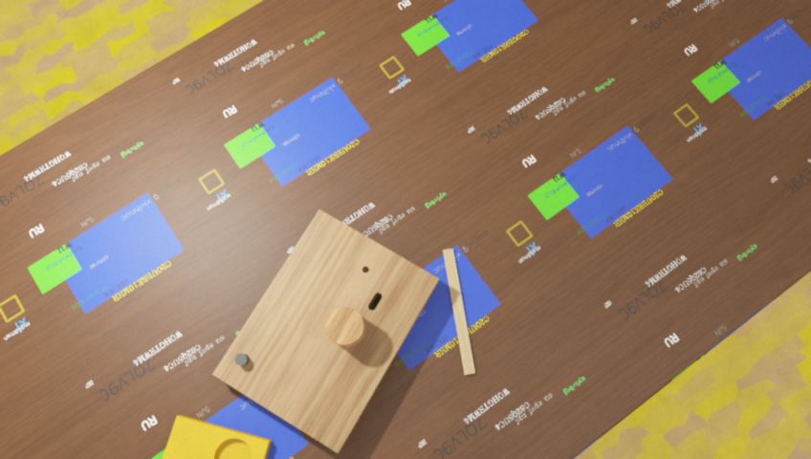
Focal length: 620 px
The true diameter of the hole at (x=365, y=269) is 0.7 cm.
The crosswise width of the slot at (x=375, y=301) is 0.8 cm.
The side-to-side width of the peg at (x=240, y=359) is 1.1 cm.
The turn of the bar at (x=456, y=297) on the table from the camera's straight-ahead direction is 12 degrees.
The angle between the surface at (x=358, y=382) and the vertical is 90 degrees.
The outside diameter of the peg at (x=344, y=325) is 3.5 cm.
